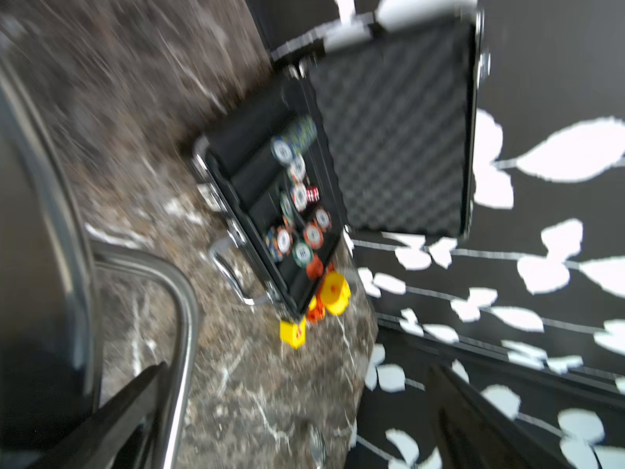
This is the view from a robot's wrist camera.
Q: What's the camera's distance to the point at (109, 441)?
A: Depth: 0.063m.
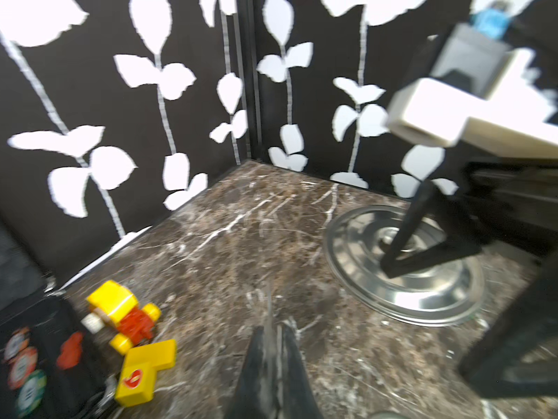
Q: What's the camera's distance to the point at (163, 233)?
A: Depth: 0.502m.
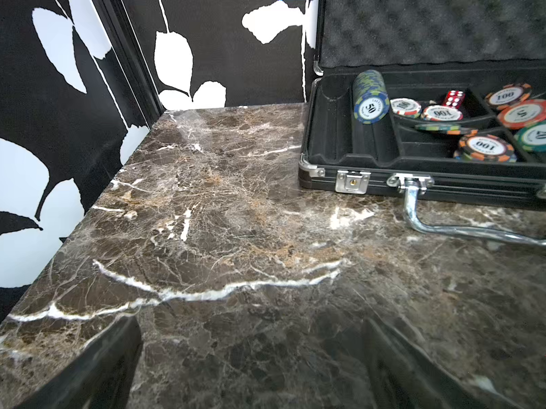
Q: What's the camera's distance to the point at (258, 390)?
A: Depth: 0.144m.
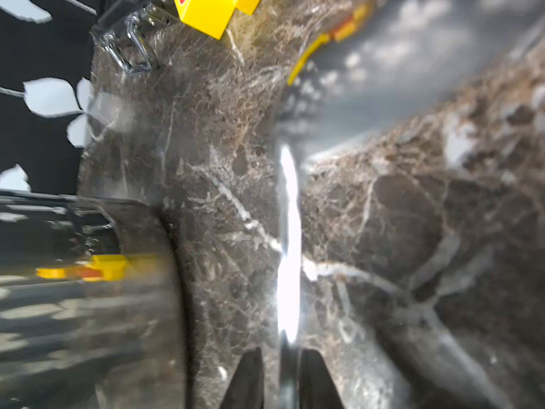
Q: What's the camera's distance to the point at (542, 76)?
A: Depth: 0.073m.
